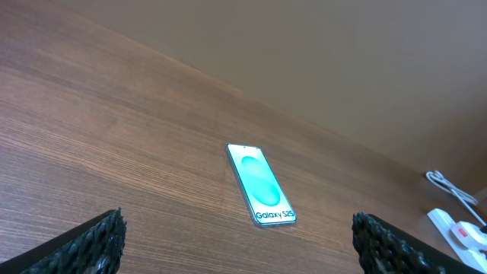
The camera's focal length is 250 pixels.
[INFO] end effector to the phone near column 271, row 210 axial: 19 centimeters
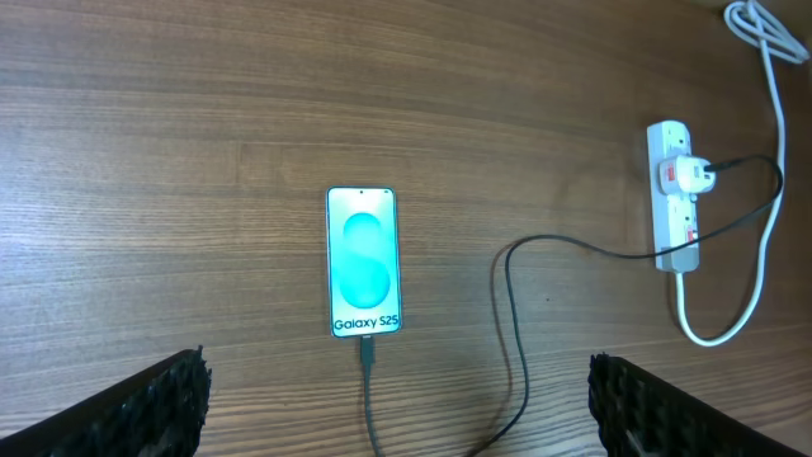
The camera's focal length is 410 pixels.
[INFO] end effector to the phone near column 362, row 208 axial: 31 centimeters
